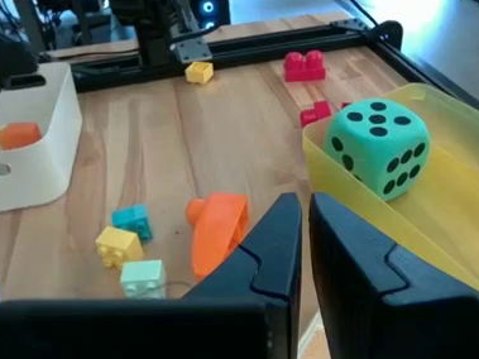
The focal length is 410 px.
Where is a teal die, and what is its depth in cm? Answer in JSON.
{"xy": [377, 139], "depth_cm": 38.5}
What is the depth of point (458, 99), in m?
0.491
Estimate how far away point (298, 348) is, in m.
0.297
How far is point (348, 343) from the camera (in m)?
0.078
